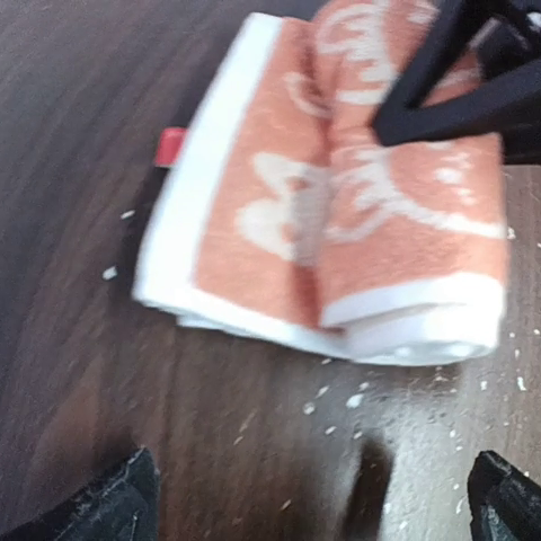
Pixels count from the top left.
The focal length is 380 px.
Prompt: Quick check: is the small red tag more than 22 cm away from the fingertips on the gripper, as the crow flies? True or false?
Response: false

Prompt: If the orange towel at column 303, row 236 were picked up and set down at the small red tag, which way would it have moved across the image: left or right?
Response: left

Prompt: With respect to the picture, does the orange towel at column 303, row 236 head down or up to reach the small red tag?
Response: up

